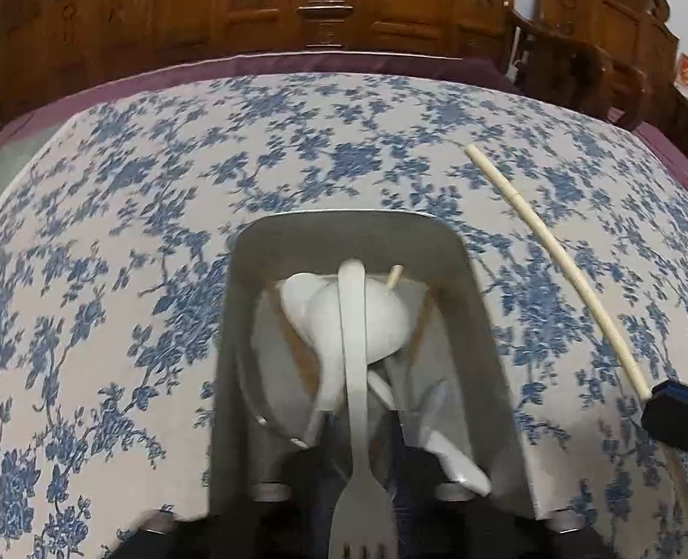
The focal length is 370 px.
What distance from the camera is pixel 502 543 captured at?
0.05 m

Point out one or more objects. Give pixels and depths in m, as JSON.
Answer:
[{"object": "grey metal tray", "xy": [463, 311], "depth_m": 0.194}, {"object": "white spoons", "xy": [363, 314], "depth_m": 0.170}, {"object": "table", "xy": [66, 282], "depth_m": 0.235}, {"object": "chopstick", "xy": [559, 252], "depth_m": 0.114}, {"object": "white plastic fork", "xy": [355, 403], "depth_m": 0.147}]

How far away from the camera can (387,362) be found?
181 mm

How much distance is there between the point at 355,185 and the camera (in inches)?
12.13

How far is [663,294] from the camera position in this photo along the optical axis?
0.25 m

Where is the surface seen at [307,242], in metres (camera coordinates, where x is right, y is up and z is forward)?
(-0.021, 0.022, 0.211)

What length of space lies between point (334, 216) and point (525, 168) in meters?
0.27

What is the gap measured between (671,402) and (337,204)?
25.8cm

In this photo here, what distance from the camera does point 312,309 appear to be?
0.617ft

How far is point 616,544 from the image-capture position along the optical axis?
125mm

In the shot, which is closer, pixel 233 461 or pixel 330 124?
pixel 233 461

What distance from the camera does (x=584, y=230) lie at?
0.976 ft

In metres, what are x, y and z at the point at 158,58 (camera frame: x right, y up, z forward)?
(-0.612, 0.757, 0.940)

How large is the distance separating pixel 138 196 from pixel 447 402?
1.026 feet

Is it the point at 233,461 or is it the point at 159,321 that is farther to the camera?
the point at 159,321

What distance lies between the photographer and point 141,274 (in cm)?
23.9

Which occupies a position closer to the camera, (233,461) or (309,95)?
(233,461)

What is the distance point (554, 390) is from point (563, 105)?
31.37 inches
